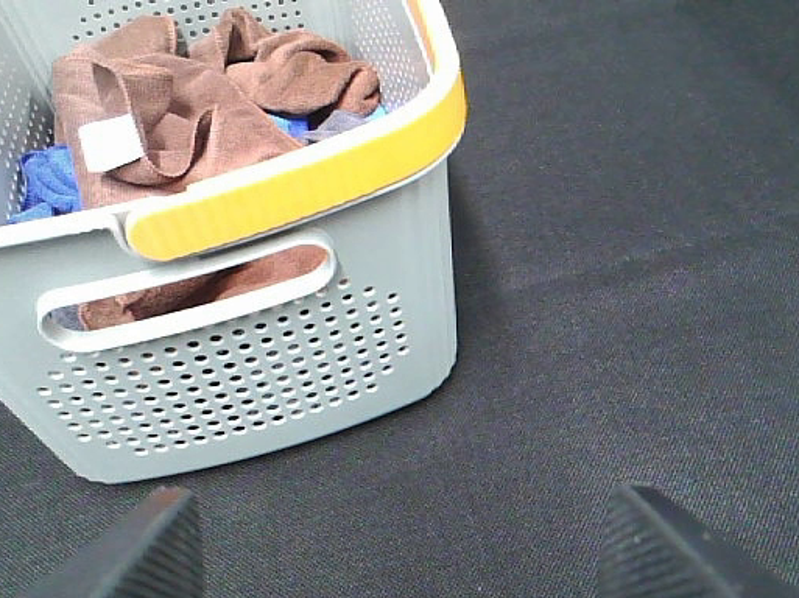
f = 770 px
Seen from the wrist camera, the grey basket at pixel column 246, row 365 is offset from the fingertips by 6.7 cm to the left.
